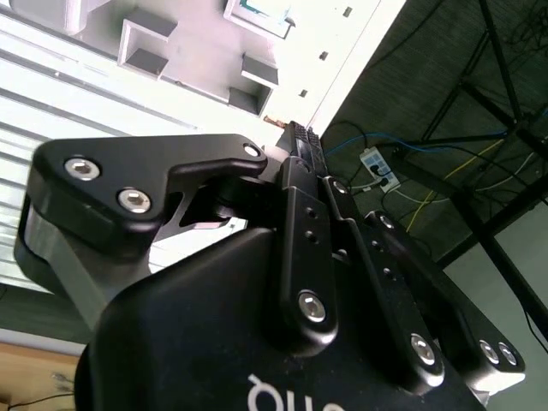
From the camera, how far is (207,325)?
0.063 m

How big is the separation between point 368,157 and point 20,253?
4.501 feet

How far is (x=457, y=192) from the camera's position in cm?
142.9

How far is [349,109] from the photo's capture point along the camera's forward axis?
4.091 ft

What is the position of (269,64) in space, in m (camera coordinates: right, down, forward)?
(-0.003, -0.127, 0.308)

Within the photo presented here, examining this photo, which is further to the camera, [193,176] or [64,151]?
[193,176]

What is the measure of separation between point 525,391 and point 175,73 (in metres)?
1.670

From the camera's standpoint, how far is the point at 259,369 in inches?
2.40

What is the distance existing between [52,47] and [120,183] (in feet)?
1.008

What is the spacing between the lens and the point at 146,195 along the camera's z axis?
7.8cm

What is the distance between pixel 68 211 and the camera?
7.1 cm

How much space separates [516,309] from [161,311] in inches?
67.44

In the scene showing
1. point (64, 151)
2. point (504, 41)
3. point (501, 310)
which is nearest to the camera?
point (64, 151)

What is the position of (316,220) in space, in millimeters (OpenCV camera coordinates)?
(13, 5, 97)

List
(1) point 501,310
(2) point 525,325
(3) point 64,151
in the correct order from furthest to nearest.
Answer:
(1) point 501,310 → (2) point 525,325 → (3) point 64,151

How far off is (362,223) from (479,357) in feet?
0.170

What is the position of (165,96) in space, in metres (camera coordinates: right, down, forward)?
(-0.105, -0.106, 0.333)

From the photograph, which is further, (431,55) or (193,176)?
(431,55)

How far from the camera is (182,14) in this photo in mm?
280

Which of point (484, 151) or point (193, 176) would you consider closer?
point (193, 176)

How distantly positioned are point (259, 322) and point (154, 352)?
22 millimetres

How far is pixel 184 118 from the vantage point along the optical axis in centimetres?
34.9

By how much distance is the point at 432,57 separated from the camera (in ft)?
3.701
